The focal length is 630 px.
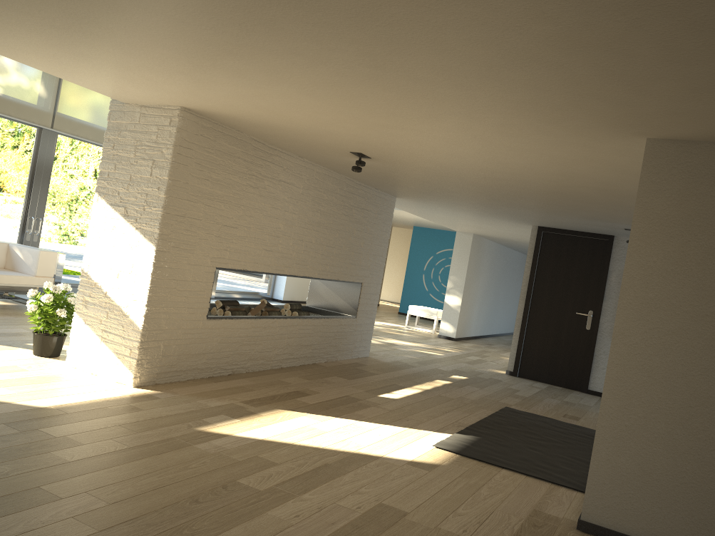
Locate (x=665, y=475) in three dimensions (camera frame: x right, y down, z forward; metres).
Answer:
(1.44, 0.97, 2.95)

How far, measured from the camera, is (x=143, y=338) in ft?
14.2

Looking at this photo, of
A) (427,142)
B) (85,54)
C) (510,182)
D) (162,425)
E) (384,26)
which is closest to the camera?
(384,26)

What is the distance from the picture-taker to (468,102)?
3.00 meters

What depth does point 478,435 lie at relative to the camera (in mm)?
4612

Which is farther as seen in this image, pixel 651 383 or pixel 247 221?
pixel 247 221

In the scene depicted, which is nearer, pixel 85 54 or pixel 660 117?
pixel 660 117

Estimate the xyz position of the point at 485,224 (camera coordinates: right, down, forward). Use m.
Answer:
(1.84, -0.63, 9.10)

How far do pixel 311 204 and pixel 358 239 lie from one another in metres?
1.10

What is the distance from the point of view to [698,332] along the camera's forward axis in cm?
293

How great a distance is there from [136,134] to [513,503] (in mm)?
3433

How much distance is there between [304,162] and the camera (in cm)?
574

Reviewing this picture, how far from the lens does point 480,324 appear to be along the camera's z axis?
1260cm

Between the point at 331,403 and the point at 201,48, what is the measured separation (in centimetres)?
291

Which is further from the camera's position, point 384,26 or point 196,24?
point 196,24

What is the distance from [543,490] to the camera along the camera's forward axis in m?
3.65

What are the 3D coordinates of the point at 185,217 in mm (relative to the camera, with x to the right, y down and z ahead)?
(-1231, -366, 4528)

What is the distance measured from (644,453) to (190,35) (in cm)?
282

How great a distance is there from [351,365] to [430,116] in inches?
154

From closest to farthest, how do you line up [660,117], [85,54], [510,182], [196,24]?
[196,24] → [660,117] → [85,54] → [510,182]

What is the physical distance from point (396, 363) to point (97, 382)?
3878mm

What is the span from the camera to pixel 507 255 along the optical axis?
1364 centimetres

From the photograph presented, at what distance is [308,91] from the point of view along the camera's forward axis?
3324 millimetres
